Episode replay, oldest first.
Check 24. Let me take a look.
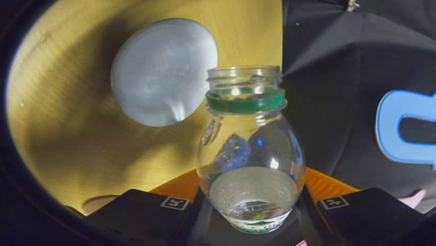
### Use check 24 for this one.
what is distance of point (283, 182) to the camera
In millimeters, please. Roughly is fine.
roughly 85 millimeters

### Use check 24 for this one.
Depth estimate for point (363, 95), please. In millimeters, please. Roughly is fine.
roughly 408 millimeters

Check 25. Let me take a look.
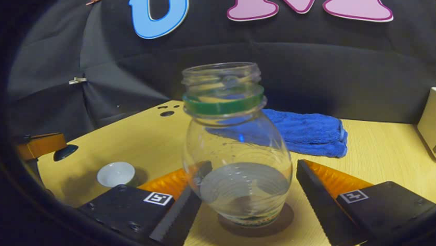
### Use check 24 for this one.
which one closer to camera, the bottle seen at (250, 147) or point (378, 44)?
the bottle seen at (250, 147)

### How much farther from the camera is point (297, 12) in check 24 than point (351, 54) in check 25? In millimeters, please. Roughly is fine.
110 millimeters

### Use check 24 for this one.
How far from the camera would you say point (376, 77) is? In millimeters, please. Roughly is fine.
roughly 387 millimeters

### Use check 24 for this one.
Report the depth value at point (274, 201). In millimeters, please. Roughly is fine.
roughly 88 millimeters

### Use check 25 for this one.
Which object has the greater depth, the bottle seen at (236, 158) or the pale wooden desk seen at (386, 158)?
the pale wooden desk

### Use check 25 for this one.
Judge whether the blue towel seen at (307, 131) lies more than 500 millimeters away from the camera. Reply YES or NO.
NO

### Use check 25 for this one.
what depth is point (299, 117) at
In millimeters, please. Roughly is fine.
roughly 450 millimeters

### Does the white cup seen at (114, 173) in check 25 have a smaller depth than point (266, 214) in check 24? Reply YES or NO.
NO

